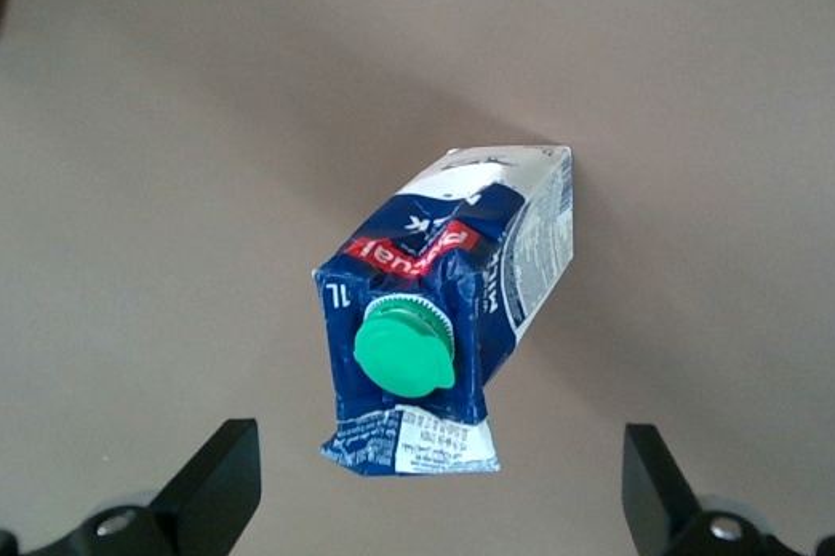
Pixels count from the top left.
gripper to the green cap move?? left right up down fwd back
1.4 cm left, 1.9 cm up and 2.7 cm forward from the fingertips.
